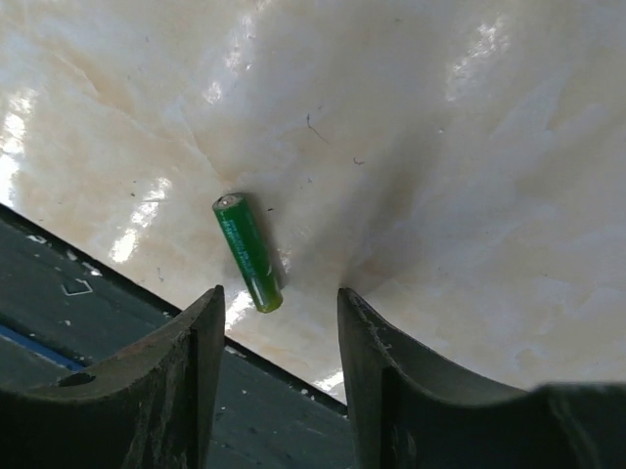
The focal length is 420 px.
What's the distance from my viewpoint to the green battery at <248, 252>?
Looks like 5.3 in.
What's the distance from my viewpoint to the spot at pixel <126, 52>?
Looks like 4.3 in.
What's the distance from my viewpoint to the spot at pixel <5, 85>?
Looks like 4.7 in.
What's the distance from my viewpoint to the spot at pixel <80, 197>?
Looks like 5.5 in.
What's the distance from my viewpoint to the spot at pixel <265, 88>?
Looks like 4.4 in.
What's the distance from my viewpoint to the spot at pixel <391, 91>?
Looks like 4.3 in.
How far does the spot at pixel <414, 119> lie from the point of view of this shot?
It's about 4.4 in away.
